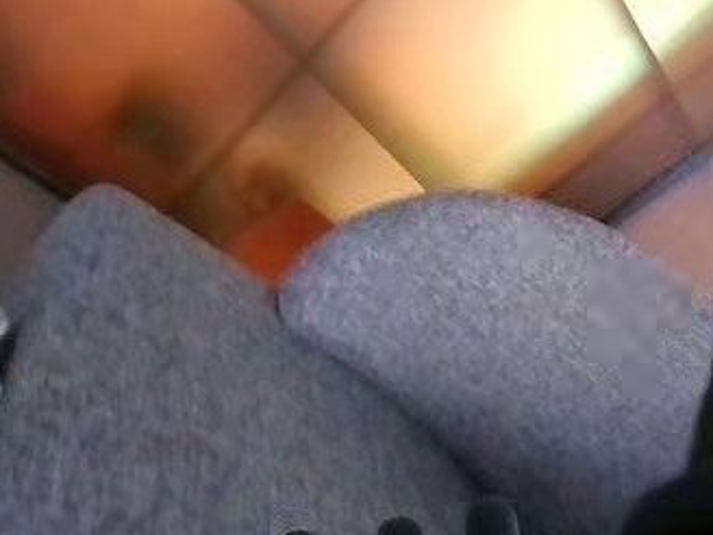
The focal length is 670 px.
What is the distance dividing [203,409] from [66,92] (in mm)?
814

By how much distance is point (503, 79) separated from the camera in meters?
1.173

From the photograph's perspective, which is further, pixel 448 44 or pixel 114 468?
pixel 448 44

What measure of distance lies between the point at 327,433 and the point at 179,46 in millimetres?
751

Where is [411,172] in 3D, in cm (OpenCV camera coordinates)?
(10.6, -17.1, 125.8)

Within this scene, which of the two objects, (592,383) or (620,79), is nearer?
(592,383)

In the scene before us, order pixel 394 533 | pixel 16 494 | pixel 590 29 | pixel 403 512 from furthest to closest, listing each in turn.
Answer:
pixel 590 29 > pixel 403 512 > pixel 16 494 > pixel 394 533

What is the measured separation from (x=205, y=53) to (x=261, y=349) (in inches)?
26.23

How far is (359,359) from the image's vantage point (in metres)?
0.716

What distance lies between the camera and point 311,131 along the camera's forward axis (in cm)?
121.2

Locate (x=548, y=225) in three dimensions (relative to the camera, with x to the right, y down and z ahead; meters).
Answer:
(0.205, -0.046, 0.702)

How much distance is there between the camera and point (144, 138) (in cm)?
120.5

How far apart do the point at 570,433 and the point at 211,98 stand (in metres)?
0.794

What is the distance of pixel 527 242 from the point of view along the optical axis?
0.695 m

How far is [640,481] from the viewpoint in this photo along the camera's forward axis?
2.300 feet

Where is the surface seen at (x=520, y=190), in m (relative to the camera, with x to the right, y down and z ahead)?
(0.318, -0.148, 1.287)

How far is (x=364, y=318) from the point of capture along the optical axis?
27.49 inches

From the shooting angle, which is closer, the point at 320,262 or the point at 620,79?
the point at 320,262

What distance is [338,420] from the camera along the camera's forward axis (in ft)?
2.073

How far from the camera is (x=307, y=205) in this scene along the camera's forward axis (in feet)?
4.219

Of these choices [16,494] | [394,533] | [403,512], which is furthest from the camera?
[403,512]

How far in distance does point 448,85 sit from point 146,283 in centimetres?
75.6

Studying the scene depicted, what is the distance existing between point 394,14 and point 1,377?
842mm
